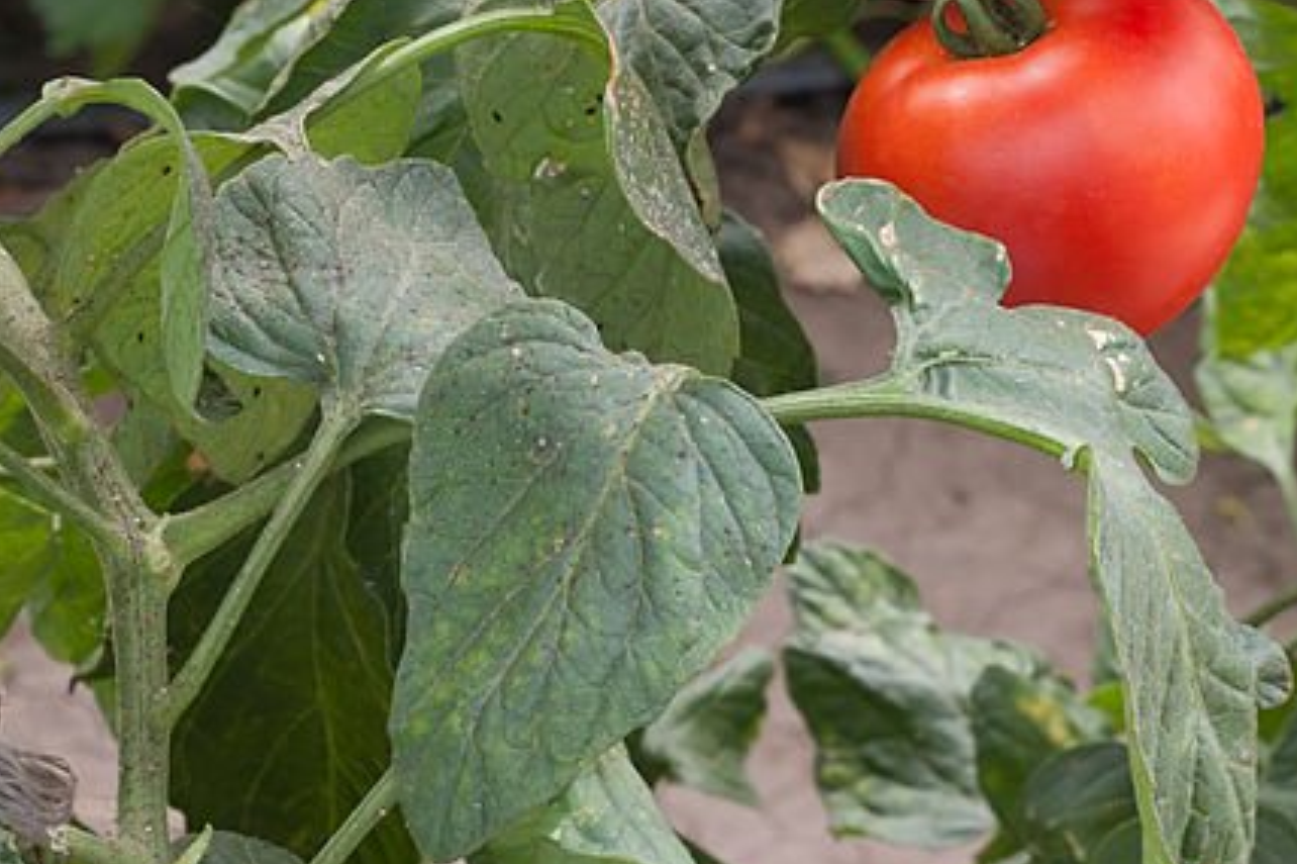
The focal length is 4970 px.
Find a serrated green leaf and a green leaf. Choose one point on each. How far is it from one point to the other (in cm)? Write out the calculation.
Serrated green leaf: pixel (565, 562), depth ≈ 76.0 cm
Green leaf: pixel (1177, 713), depth ≈ 79.2 cm
Offset in the image plane ≈ 9.7 cm
Depth offset = 79.2 − 76.0 = 3.2 cm
Straight-line distance = √(offset in the image plane² + depth offset²) = √(9.7² + 3.2²) = 10.2 cm
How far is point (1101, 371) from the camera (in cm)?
81.6
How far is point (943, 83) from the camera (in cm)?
86.8
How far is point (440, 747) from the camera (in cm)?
75.4
